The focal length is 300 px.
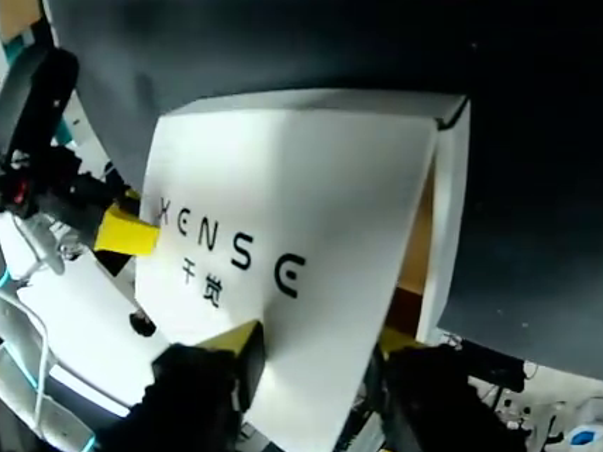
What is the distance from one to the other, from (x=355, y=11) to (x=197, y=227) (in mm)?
141

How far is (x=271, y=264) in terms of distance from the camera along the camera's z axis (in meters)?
0.125

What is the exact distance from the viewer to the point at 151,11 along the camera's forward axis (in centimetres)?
17.1

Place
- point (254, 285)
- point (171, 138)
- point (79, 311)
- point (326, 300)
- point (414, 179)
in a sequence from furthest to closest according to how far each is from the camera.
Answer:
point (79, 311)
point (171, 138)
point (254, 285)
point (326, 300)
point (414, 179)

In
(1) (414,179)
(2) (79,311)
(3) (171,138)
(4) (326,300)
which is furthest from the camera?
(2) (79,311)

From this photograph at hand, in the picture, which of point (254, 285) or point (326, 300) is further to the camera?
point (254, 285)

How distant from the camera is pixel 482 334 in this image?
0.611ft

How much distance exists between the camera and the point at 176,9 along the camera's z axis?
0.155 m

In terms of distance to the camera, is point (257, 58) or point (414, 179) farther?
point (257, 58)

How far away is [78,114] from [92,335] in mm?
2342

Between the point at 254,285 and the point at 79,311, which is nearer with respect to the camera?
the point at 254,285

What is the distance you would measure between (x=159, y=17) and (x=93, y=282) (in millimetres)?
3397

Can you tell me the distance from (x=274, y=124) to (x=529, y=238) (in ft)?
0.448

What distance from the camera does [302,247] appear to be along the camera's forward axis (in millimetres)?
114

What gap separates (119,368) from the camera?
2791 millimetres

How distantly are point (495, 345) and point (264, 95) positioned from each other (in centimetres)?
24.7

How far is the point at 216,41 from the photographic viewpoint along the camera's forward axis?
158 millimetres

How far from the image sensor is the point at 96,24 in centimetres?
23.7

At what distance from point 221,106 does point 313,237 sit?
103 millimetres

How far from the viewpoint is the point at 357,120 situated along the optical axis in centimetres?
9.5

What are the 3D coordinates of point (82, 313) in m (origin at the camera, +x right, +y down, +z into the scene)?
(-2.400, 0.998, 2.487)

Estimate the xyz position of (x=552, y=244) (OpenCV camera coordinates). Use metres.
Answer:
(0.125, 0.012, 0.108)

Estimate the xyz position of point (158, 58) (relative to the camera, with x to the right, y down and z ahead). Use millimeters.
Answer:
(-128, -145, 207)
